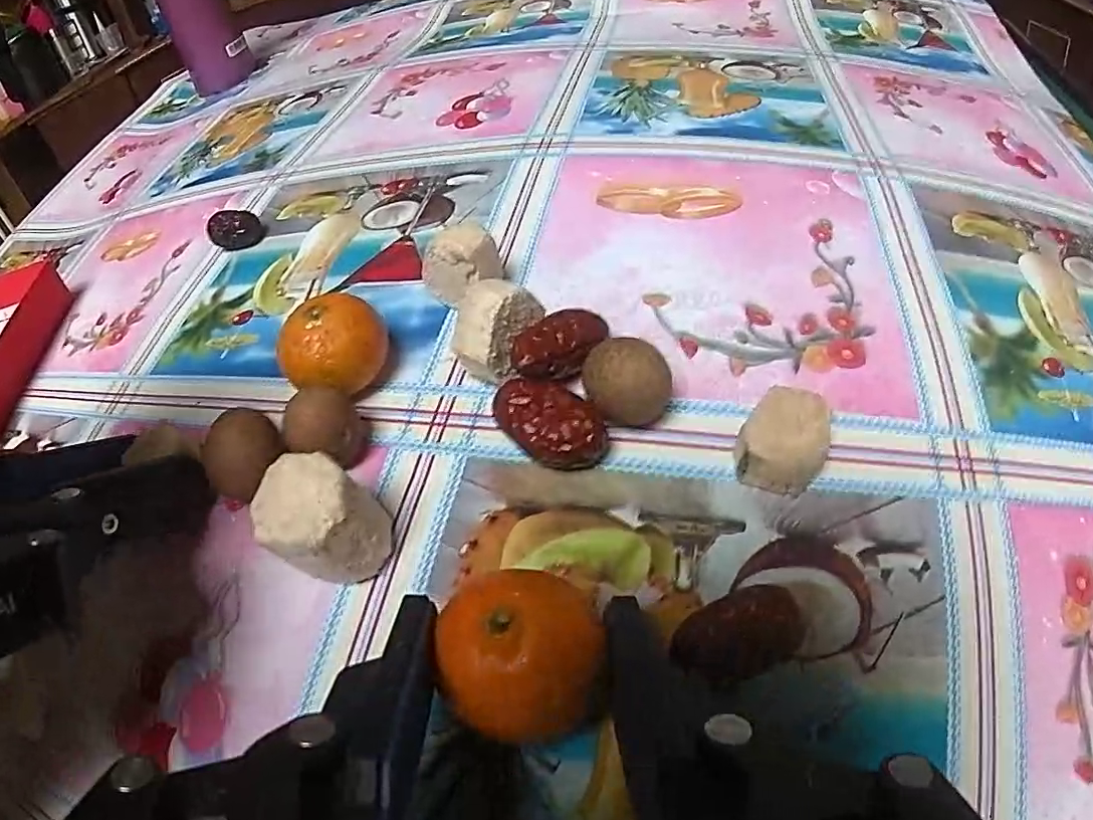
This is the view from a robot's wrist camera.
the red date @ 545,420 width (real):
18 millimetres.
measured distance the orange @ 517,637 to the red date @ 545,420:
61 millimetres.
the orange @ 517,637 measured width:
30 millimetres.
